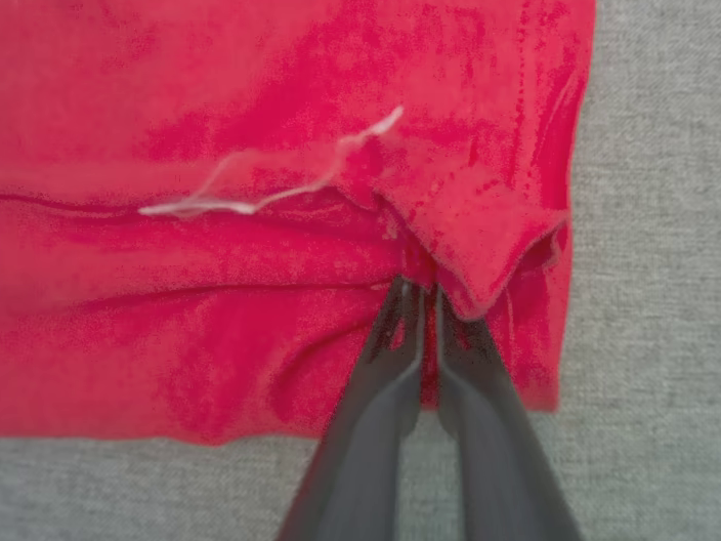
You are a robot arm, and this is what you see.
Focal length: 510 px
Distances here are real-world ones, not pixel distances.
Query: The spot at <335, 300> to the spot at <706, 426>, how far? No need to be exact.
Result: 8cm
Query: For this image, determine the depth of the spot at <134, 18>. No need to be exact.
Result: 13cm
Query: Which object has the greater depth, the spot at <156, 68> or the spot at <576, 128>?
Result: The spot at <156, 68>
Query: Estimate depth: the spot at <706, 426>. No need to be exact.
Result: 10cm
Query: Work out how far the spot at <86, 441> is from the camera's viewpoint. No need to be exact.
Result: 12cm
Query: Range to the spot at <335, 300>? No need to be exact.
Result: 11cm
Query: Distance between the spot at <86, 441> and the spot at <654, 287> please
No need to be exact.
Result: 13cm
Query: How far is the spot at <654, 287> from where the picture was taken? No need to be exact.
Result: 10cm
